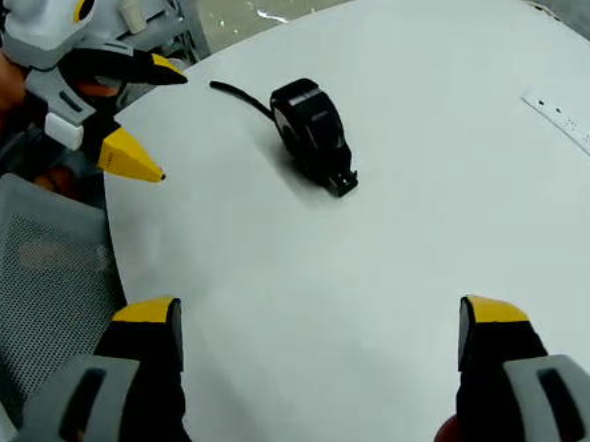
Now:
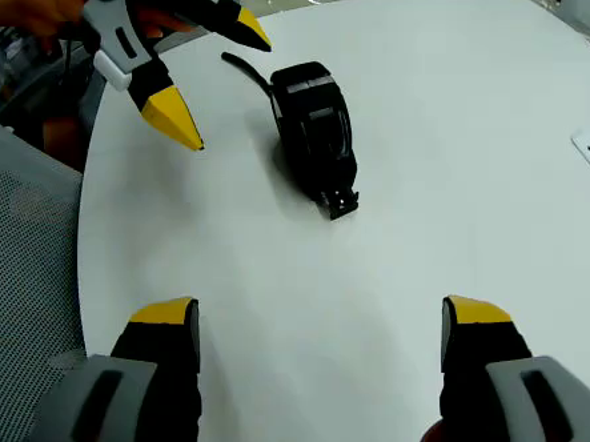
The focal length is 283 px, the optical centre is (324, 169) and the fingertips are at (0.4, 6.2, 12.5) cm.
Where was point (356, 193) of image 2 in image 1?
[354, 172]
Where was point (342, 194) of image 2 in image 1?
[344, 176]
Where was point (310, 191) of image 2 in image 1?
[318, 178]
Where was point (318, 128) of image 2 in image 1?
[319, 128]
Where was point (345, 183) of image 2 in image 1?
[344, 166]
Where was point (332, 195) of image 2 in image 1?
[336, 177]
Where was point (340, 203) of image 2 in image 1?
[343, 182]
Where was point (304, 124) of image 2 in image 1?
[308, 127]
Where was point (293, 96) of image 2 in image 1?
[296, 107]
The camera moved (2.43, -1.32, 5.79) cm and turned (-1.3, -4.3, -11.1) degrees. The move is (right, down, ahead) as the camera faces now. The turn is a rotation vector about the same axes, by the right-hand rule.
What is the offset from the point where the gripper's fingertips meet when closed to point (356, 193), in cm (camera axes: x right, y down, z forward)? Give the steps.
In image 1: (354, 172)
Lens distortion: small
With the camera's turn undone = (354, 172) rotated by (1.3, 4.3, 11.1) degrees = (375, 173)
Shift in y = 173 - 193 = -20 px
Pixels from centre = 173 - 169 = 4 px
Depth = (focal length * move down - pixels from centre * move ahead) / shift = (283 * (-1.32) - 4 * 5.79) / (-20) = (-373.56 - 23.16) / (-20) = -396.72 / (-20) = 19.8 cm
Right of the camera = (x - centre x) * depth / focal length = (356 - 324) * 19.8 / 283 = 2.2 cm
Down from the camera = (y - centre y) * depth / focal length = (193 - 169) * 19.8 / 283 = 1.7 cm
Offset = (right, down, depth) - fingertips = (2.2, 1.7, 19.8) - (0.4, 6.2, 12.5) = (1.8, -4.5, 7.3) cm
Would the fingertips close on that exact spot? no
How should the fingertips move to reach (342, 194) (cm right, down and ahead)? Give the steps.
In image 1: (344, 176)
Lens distortion: small
With the camera's turn undone = (344, 176) rotated by (1.3, 4.3, 11.1) degrees = (364, 175)
Shift in x = 364 - 342 = 22 px
Pixels from centre = 364 - 324 = 40 px
Depth = (focal length * move right - pixels from centre * move ahead) / shift = (283 * 2.43 - 40 * 5.79) / 22 = (687.69 - 231.6) / 22 = 456.09 / 22 = 20.7 cm
Right of the camera = (x - centre x) * depth / focal length = (342 - 324) * 20.7 / 283 = 1.3 cm
Down from the camera = (y - centre y) * depth / focal length = (194 - 169) * 20.7 / 283 = 1.8 cm
Offset = (right, down, depth) - fingertips = (1.3, 1.8, 20.7) - (0.4, 6.2, 12.5) = (0.9, -4.4, 8.2) cm
Would the fingertips close on that exact spot? no
